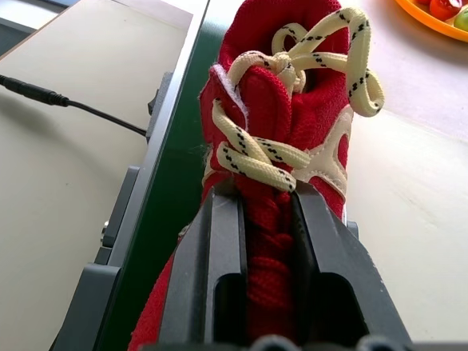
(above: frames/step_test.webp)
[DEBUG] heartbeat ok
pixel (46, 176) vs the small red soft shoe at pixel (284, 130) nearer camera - the small red soft shoe at pixel (284, 130)
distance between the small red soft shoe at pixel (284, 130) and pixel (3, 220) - 189 millimetres
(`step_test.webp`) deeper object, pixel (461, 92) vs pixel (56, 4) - pixel (56, 4)
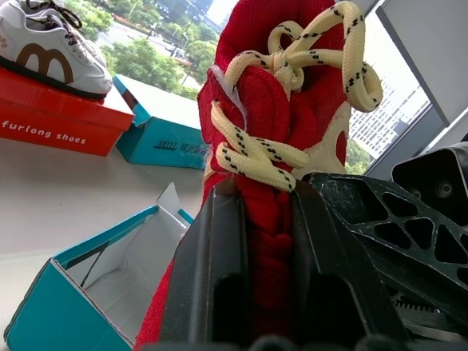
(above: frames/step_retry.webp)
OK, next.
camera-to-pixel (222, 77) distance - 90 millimetres
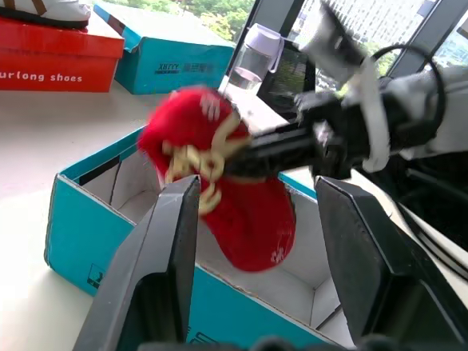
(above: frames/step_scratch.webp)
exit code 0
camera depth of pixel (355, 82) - 213 millimetres
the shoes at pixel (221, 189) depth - 200 millimetres
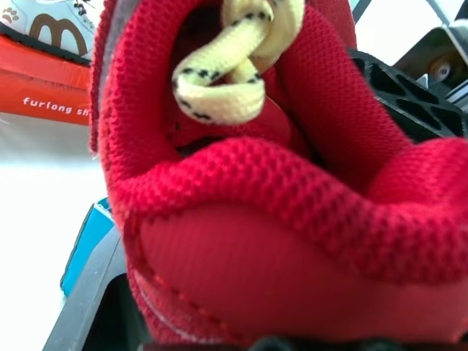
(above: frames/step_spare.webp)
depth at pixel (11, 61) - 241 millimetres
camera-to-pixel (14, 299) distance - 176 millimetres
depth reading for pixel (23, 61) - 246 millimetres
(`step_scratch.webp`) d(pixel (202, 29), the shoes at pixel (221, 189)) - 460 millimetres
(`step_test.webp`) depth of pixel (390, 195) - 230 millimetres
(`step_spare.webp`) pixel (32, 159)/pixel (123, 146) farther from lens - pixel (32, 159)
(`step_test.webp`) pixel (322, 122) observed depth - 90 millimetres
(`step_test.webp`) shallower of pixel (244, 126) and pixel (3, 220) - pixel (244, 126)
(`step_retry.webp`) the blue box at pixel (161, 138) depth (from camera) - 506 millimetres
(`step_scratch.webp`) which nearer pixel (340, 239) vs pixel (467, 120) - pixel (340, 239)
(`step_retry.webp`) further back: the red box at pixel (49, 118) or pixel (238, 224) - the red box at pixel (49, 118)
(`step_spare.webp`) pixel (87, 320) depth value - 64 millimetres
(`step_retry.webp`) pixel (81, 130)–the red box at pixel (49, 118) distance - 45 millimetres
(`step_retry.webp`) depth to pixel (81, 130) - 405 millimetres
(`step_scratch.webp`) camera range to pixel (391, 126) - 225 millimetres
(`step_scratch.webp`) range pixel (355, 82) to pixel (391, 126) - 43 millimetres
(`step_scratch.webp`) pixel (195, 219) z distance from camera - 90 millimetres
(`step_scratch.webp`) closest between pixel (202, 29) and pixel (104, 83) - pixel (104, 83)
